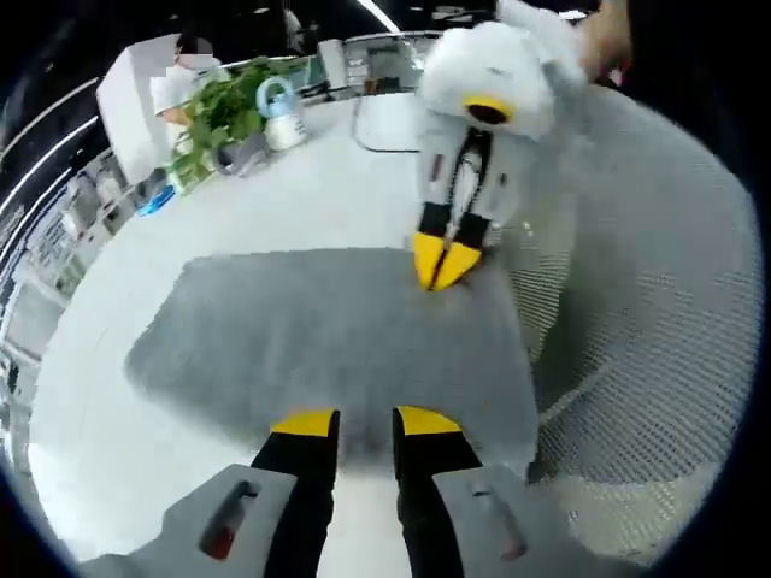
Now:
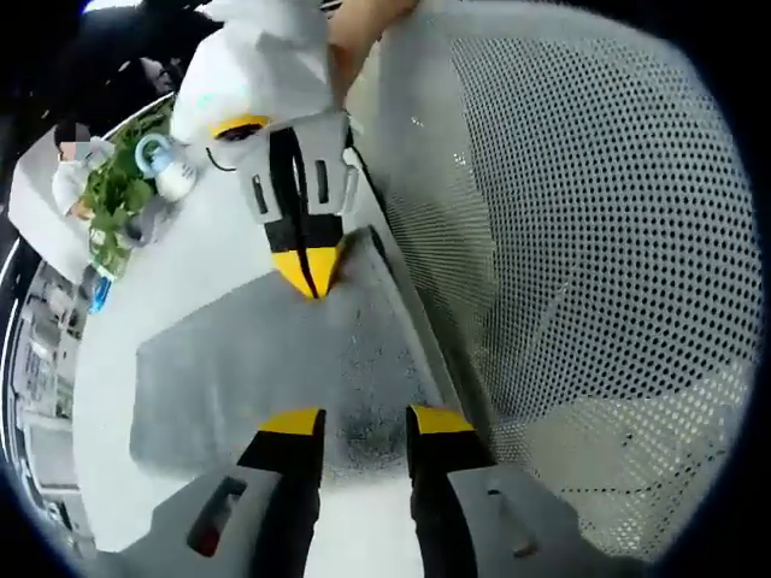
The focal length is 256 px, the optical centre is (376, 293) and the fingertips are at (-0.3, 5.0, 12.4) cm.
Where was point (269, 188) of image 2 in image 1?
[446, 172]
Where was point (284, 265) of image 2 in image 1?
[421, 247]
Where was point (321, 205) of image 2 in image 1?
[486, 210]
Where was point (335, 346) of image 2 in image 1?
[436, 344]
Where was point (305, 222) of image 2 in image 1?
[463, 218]
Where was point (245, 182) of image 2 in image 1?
[425, 156]
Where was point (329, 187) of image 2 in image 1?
[501, 199]
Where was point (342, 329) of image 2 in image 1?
[450, 331]
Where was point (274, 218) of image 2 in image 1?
[437, 201]
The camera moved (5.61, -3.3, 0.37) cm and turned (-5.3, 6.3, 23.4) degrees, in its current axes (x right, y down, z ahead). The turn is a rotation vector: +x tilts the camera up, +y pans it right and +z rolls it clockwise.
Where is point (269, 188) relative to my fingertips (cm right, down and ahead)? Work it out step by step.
Match in image 1: (446, 172)
Lens distortion: too large to triangulate
Depth by eye: about 14.3 cm
Right of the camera: about -6.8 cm
Down from the camera: about -6.7 cm
Offset = (right, down, depth) - fingertips = (-6.8, -6.7, 14.3) - (-0.3, 5.0, 12.4) = (-6.5, -11.7, 1.9) cm
Between the fingers? no
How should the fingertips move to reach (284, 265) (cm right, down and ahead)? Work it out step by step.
Match in image 1: (421, 247)
Lens distortion: small
Corrected for the turn = (421, 247) rotated by (5.3, -6.3, -23.4) degrees = (367, 214)
Parallax in x = 367 - 284 = 83 px
Pixels from centre = 367 - 376 = -9 px
Depth = (focal length * move right - pixels from centre * move ahead) / parallax = (256 * 5.61 - (-9) * 0.37) / 83 = (1436.16 - (-3.33)) / 83 = 1439.49 / 83 = 17.3 cm
Right of the camera: about -6.5 cm
Down from the camera: about -2.0 cm
Offset = (right, down, depth) - fingertips = (-6.5, -2.0, 17.3) - (-0.3, 5.0, 12.4) = (-6.2, -7.0, 4.9) cm
Between the fingers? no
